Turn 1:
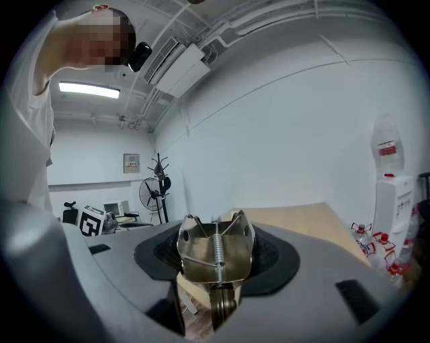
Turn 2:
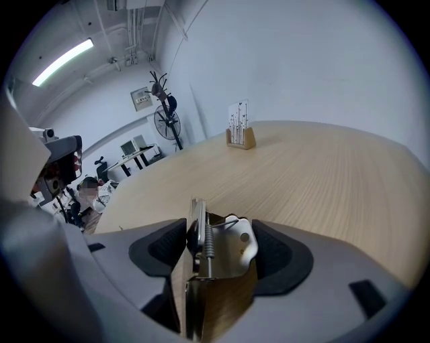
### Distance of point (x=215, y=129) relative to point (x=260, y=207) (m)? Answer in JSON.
{"answer_m": 1.31}

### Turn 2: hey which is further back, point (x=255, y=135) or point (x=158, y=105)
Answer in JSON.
{"answer": "point (x=158, y=105)"}

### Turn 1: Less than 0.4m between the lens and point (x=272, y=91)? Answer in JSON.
{"answer": false}

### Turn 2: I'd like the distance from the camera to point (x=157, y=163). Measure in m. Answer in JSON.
{"answer_m": 0.46}

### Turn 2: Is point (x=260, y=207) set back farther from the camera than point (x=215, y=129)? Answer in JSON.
{"answer": false}

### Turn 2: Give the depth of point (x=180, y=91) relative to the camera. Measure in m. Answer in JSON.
{"answer_m": 1.52}

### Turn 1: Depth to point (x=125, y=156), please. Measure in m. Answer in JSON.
{"answer_m": 2.15}

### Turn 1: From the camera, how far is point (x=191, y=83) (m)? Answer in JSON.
{"answer_m": 1.39}

